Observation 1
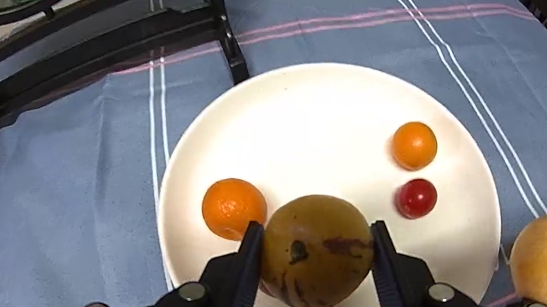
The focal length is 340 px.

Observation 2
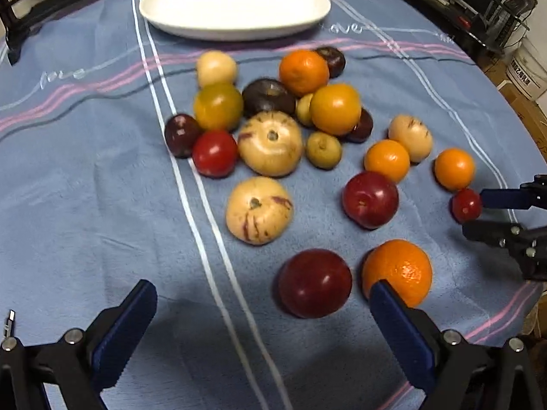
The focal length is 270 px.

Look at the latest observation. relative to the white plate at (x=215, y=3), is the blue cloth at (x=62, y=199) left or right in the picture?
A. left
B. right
A

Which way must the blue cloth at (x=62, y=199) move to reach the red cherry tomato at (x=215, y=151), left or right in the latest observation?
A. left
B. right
B

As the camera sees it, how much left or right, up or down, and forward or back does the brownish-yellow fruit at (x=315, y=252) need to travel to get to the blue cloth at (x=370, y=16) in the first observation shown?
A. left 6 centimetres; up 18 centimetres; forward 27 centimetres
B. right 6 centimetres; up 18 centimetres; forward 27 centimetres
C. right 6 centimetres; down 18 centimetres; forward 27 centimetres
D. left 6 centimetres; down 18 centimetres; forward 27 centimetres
B

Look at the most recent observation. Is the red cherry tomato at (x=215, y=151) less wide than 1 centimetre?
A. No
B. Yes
A

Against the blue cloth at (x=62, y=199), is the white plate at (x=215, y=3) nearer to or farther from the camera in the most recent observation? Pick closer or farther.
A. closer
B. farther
B

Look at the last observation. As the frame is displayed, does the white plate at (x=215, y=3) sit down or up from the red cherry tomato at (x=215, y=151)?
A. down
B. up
B

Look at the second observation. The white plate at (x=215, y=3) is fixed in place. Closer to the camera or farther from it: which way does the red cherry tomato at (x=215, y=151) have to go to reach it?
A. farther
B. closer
A

